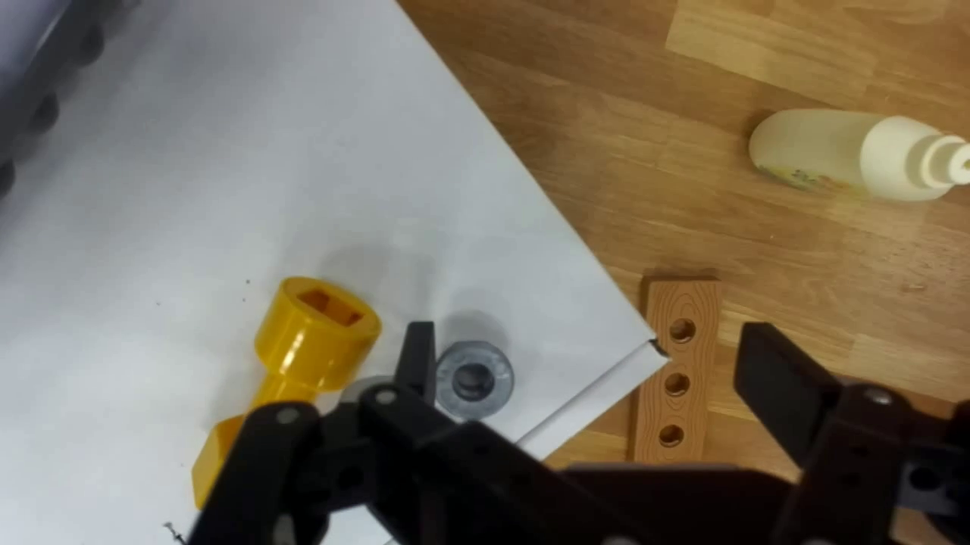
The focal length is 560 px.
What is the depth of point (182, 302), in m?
0.163
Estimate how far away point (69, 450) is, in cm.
17.2
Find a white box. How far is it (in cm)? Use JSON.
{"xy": [342, 159], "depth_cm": 15.6}
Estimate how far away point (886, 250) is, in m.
0.300
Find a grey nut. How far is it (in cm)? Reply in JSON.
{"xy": [500, 381], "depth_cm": 16.6}
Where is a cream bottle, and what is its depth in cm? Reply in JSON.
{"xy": [840, 154], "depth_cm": 22.1}
